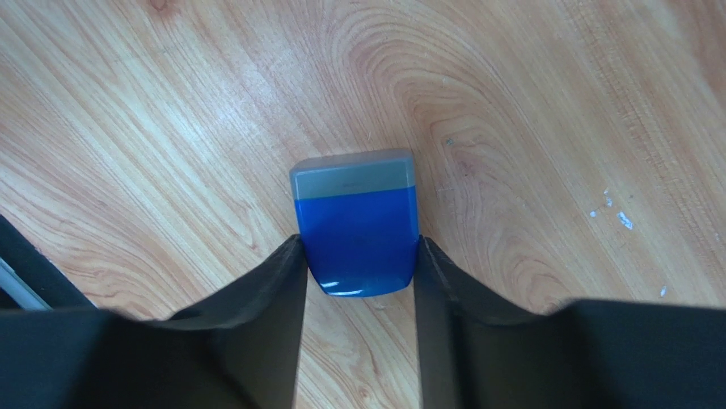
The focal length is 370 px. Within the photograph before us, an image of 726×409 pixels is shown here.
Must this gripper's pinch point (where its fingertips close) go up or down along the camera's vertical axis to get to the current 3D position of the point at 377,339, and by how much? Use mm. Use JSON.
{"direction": "down", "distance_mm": 45}

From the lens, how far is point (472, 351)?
0.062m

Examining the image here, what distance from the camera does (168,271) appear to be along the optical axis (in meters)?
0.160

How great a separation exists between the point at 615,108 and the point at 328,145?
10.9 cm

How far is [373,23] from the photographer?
13.1 cm

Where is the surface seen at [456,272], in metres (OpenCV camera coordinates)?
(0.027, 0.019, 0.102)

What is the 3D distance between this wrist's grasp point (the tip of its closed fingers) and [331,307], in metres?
0.033

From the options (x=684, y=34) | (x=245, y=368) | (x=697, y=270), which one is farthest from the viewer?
(x=697, y=270)

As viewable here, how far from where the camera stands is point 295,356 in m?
0.120

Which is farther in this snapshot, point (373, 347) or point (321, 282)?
point (373, 347)

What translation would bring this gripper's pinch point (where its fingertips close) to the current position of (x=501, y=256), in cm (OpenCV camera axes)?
(6.0, 0.5, 0.3)

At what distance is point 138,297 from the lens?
165 millimetres

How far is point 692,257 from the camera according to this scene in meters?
0.149

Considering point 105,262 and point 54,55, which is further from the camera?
point 105,262

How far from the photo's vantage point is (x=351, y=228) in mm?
127

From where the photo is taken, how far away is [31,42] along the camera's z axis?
137 mm

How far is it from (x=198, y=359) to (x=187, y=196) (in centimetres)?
11.4

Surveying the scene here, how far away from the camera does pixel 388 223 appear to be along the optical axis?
126 millimetres

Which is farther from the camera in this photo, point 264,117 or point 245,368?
point 264,117

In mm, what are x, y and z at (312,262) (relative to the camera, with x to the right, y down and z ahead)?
(-16, 21, 132)

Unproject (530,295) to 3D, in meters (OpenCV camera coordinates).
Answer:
(0.074, 0.039, 0.156)

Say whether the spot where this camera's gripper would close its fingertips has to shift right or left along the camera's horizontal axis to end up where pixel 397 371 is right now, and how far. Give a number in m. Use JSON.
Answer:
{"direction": "right", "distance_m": 0.019}

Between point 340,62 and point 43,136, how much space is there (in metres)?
0.124

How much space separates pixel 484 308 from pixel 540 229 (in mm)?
87

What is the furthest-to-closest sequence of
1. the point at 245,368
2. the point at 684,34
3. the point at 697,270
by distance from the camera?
the point at 697,270 > the point at 684,34 > the point at 245,368

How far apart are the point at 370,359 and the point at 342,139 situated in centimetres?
10.1

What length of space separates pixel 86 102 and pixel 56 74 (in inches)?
0.56
